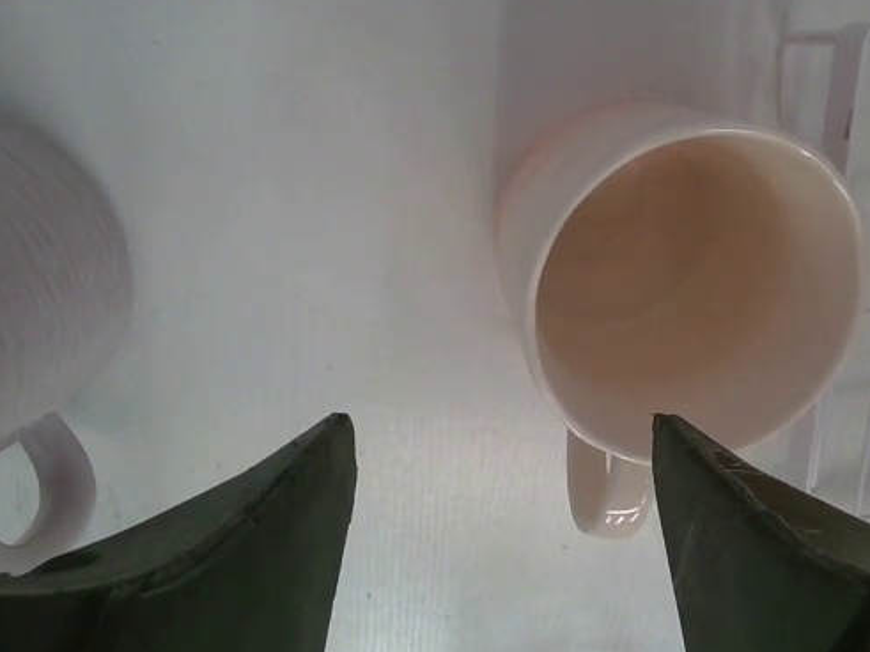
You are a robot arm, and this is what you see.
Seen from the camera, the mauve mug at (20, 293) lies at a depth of 17.2 centimetres.
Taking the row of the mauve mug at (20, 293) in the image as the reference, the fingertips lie below it.
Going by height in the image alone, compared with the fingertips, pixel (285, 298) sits higher.
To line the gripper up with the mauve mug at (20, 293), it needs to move 12.2 centimetres left.
